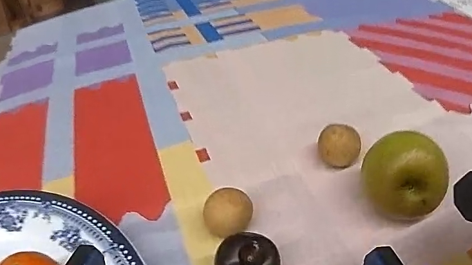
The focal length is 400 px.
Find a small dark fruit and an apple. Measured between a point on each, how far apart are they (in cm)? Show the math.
Small dark fruit: pixel (246, 262), depth ≈ 17.1 cm
Apple: pixel (404, 172), depth ≈ 18.4 cm
Offset across the image ≈ 8.8 cm
Depth offset = 18.4 - 17.1 = 1.3 cm
Total distance = √(offset across the image² + depth offset²) = √(8.8² + 1.3²) = 8.9 cm
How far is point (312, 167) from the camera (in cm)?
24.7
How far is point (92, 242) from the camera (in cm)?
19.8
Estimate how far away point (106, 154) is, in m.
0.273
